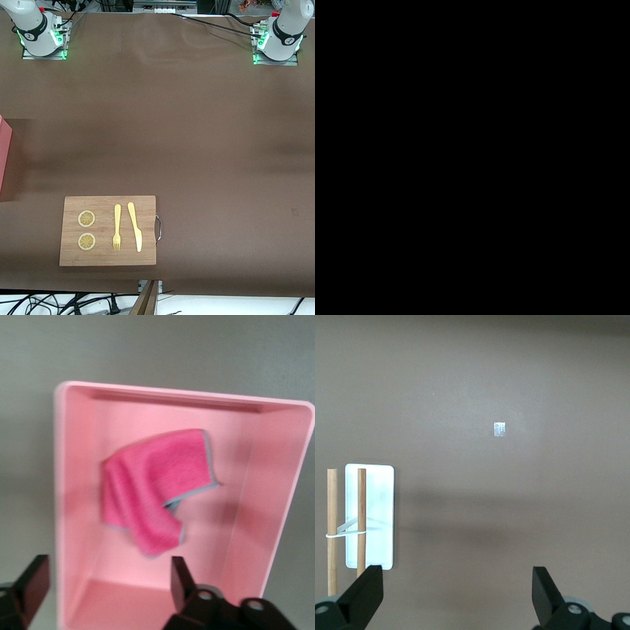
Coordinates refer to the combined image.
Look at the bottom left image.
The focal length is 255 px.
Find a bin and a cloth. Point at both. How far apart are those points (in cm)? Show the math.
Bin: at (71, 512), depth ~ 31.9 cm
Cloth: at (157, 496), depth ~ 34.3 cm
Difference across the image ~ 11.1 cm
Depth difference = 34.3 - 31.9 = 2.4 cm
Straight-line distance = sqrt(difference across the image**2 + depth difference**2) = sqrt(11.1**2 + 2.4**2) = 11.4 cm
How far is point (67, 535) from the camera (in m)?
0.309
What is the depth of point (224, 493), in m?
0.370
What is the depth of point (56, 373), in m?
0.340
